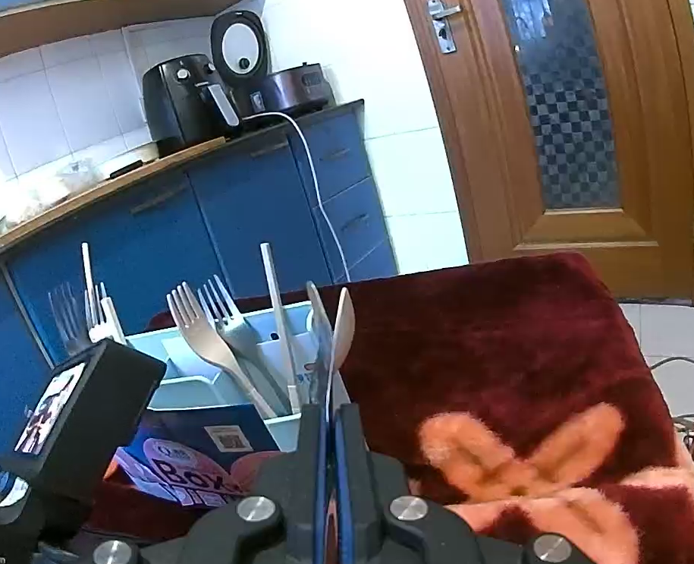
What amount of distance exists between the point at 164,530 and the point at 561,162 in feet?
4.55

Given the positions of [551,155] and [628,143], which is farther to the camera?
[551,155]

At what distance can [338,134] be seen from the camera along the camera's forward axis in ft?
4.82

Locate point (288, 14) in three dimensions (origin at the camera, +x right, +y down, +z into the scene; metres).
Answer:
(-0.202, -0.981, 1.491)

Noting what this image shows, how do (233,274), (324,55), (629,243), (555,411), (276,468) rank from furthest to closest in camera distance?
(324,55) → (629,243) → (233,274) → (555,411) → (276,468)

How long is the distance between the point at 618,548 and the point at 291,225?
118.7cm

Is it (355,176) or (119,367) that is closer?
(119,367)

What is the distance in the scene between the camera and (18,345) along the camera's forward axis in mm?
671

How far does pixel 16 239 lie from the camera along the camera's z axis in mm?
649

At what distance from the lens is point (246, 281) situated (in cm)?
114.8

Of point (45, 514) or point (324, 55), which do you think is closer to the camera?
point (45, 514)

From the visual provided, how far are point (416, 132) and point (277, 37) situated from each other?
0.64m

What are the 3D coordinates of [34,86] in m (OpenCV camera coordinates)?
(-0.923, -0.597, 1.072)

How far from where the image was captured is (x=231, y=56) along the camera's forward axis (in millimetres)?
1464

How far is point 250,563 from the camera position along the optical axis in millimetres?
69

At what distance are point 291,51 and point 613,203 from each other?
1.22 meters

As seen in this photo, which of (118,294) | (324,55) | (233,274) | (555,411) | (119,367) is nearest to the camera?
(119,367)

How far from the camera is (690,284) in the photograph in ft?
3.92

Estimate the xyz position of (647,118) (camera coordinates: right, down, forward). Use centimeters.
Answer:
(86.4, -47.2, 107.4)

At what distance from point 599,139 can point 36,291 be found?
4.792 ft

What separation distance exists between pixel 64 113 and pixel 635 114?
1.69 m

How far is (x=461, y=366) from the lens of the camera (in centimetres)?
36.1

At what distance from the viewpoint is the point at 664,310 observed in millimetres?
1255
